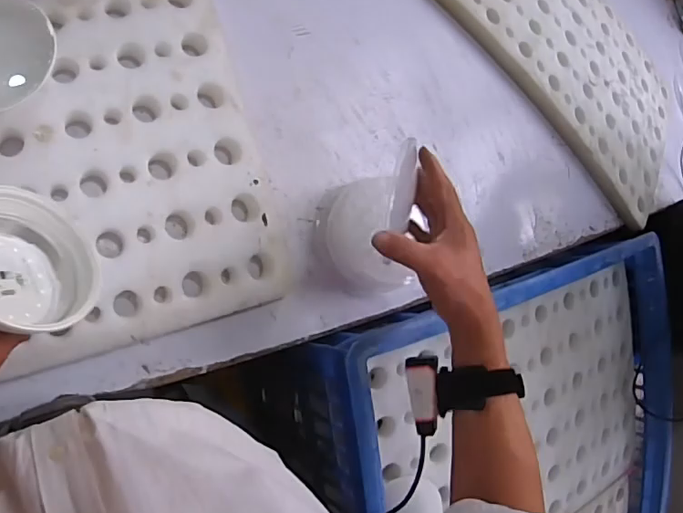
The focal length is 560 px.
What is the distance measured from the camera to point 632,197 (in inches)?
34.77

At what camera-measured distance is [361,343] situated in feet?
1.784

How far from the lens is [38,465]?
10.35 inches

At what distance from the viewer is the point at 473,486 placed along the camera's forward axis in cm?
41.9

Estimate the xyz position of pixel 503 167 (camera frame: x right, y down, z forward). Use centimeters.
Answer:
(23.9, -12.7, 78.4)

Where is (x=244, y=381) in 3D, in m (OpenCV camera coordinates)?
(-0.156, 0.205, 0.895)

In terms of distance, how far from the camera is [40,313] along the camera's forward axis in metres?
0.341

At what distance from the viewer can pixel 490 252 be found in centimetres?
75.8

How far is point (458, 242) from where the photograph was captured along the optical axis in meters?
0.472

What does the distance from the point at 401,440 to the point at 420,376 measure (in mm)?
191

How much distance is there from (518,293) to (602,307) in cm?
28.4

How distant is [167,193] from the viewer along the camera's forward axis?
0.523 m

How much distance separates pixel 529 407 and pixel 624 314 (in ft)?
0.917

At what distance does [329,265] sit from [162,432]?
0.334 m

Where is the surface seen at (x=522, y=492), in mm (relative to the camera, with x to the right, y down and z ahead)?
(156, 180, 408)

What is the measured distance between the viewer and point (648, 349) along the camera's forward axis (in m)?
0.869
